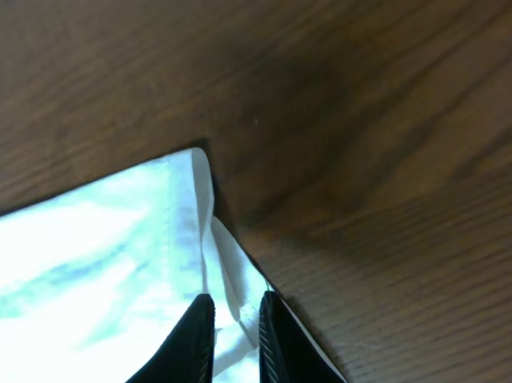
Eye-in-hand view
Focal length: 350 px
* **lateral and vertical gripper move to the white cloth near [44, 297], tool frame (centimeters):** left: 10.5; down: 6.0
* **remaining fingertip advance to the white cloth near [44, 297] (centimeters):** 7.6
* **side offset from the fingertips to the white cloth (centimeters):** left: 10.5
